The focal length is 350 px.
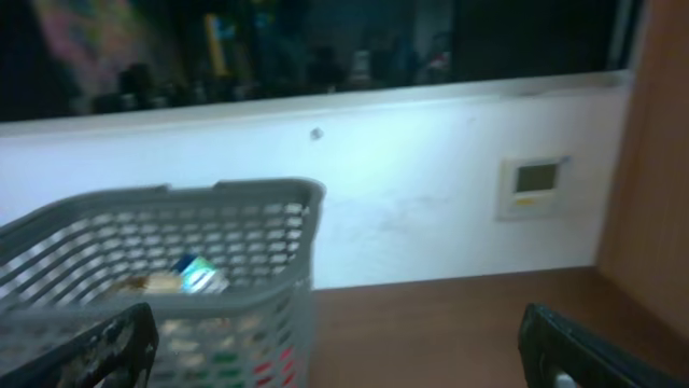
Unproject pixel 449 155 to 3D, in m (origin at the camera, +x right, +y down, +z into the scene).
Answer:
(0.198, -0.068, 0.642)

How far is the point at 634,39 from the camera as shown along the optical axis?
1.981 ft

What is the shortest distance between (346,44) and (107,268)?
57.6cm

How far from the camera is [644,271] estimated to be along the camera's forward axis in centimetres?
63.6

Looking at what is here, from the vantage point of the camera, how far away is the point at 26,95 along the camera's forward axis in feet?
2.04

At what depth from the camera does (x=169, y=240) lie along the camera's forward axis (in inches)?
23.39

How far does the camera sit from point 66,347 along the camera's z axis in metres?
0.07

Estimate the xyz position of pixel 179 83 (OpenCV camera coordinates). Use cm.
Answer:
(-29.2, -19.7, 62.6)

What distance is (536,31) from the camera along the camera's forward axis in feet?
2.01

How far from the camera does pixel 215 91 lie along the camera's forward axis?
0.63m

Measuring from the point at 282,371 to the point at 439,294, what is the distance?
0.41 meters

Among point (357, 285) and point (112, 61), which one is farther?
point (357, 285)

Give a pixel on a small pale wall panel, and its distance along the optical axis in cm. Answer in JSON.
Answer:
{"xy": [535, 178], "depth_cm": 66.1}

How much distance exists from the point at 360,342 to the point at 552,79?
0.58 meters

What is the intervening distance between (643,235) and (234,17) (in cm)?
82.6

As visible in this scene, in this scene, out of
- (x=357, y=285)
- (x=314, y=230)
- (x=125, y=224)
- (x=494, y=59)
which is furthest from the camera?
(x=357, y=285)

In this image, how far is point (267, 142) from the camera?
61.8 cm

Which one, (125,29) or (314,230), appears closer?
(314,230)
